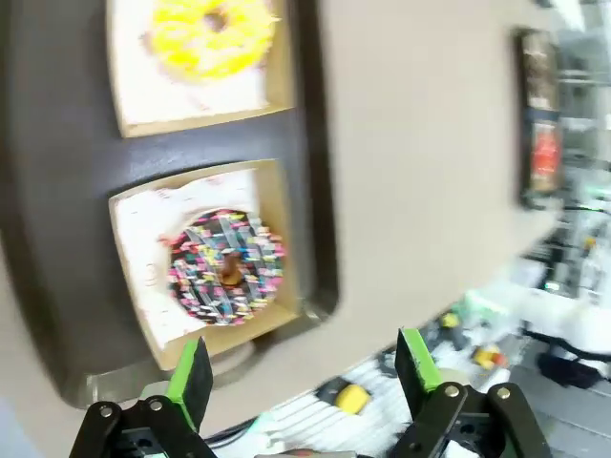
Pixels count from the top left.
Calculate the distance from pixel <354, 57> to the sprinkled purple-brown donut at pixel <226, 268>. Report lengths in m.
about 0.252 m
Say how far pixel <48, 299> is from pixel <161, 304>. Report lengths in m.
about 0.099 m
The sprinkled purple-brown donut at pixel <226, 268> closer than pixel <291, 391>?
yes
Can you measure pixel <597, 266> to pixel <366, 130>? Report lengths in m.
about 2.401 m
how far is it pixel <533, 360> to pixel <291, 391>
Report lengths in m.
about 3.636 m
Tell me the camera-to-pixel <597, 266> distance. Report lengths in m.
about 1.748 m
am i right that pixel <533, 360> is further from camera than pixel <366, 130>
yes
